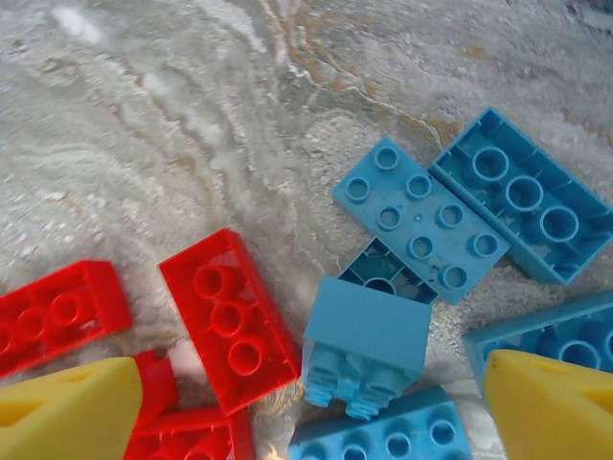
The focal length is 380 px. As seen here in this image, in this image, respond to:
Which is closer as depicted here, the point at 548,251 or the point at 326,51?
the point at 548,251

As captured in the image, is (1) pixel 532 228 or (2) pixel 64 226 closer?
(1) pixel 532 228

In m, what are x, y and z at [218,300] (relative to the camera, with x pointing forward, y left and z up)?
(0.149, 0.036, -0.028)

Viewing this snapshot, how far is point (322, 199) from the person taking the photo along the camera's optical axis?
166 mm

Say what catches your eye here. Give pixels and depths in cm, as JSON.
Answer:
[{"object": "tipped blue brick", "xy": [369, 335], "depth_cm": 9.5}]

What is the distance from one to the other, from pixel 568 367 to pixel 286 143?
0.133 m

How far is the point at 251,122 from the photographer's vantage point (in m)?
0.175

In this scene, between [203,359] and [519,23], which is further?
[519,23]

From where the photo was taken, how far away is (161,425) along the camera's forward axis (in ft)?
0.469

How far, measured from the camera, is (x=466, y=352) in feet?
0.485

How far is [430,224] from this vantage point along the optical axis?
0.140 meters

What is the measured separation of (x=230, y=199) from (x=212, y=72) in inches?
2.51

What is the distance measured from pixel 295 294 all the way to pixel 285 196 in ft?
0.143

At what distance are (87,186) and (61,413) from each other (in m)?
0.142

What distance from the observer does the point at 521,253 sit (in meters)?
0.138

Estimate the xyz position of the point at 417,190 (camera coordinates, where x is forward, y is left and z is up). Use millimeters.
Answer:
(142, -42, 15)

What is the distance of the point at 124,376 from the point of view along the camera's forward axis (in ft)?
0.286

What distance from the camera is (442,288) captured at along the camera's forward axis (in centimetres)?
13.7
